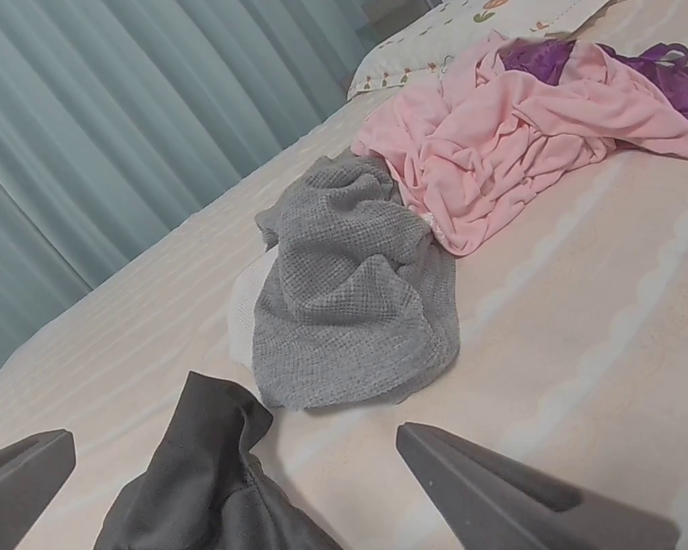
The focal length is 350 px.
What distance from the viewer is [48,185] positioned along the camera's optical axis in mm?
1009

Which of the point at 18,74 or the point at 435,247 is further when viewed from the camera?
the point at 18,74

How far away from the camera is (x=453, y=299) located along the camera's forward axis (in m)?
0.246

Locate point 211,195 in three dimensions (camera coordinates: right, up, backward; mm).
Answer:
(-503, 312, -1287)

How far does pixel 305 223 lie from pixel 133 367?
0.321m

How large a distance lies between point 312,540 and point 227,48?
1.417 meters

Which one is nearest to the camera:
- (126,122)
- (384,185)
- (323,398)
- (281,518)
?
(281,518)

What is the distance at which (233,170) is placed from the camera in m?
1.286

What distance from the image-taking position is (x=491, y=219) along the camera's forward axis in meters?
0.278

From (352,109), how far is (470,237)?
2.509 feet

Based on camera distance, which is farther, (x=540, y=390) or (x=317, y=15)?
(x=317, y=15)

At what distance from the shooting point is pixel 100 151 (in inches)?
41.48

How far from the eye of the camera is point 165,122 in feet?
3.671

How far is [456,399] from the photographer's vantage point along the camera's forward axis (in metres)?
0.188

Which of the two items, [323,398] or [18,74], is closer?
[323,398]

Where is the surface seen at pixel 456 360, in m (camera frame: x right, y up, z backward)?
(0.066, -0.048, -0.209)

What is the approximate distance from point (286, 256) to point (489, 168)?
0.171 meters

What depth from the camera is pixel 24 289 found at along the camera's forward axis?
1.099 meters

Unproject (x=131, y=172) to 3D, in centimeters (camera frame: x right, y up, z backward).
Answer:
(-77.9, 39.4, -113.0)

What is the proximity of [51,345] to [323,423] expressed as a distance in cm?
87.8

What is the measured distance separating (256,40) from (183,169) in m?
0.570

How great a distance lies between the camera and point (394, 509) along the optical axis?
15.4cm

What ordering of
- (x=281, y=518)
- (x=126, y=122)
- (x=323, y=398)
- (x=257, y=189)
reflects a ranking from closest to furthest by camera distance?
1. (x=281, y=518)
2. (x=323, y=398)
3. (x=257, y=189)
4. (x=126, y=122)
